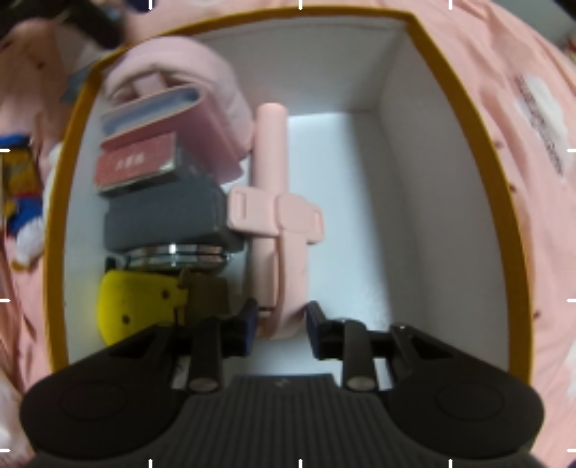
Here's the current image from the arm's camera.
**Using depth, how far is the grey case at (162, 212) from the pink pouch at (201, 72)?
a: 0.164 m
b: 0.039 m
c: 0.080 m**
c: 0.080 m

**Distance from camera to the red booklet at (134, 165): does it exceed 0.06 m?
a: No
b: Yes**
b: Yes

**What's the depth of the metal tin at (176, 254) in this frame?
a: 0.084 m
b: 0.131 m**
b: 0.131 m

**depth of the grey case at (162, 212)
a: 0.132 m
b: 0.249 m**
a: 0.132 m

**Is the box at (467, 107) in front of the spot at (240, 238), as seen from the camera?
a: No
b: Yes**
b: Yes

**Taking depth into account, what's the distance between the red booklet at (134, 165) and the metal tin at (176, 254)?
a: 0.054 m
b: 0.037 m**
a: 0.054 m

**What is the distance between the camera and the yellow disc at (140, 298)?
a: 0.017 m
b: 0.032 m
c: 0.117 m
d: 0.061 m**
c: 0.117 m

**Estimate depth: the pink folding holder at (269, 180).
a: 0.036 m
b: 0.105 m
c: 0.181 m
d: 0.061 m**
c: 0.181 m

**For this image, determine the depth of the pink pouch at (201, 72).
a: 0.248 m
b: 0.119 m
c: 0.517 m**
b: 0.119 m

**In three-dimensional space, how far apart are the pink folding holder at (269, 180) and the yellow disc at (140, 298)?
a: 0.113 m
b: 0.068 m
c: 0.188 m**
a: 0.113 m

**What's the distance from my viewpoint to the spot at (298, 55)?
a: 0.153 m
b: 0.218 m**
a: 0.153 m

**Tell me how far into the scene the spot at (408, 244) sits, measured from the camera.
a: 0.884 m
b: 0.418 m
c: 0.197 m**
c: 0.197 m

